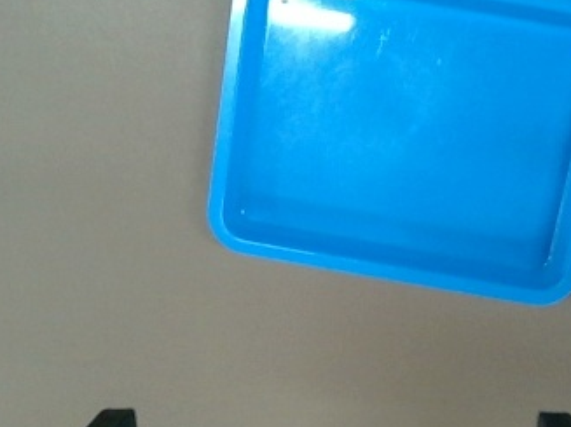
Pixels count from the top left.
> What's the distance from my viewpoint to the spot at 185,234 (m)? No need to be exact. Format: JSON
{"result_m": 0.65}
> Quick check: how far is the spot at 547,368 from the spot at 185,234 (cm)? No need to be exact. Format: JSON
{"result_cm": 36}
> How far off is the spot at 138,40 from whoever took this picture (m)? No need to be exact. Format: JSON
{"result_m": 0.62}
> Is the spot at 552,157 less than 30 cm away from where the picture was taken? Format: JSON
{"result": false}
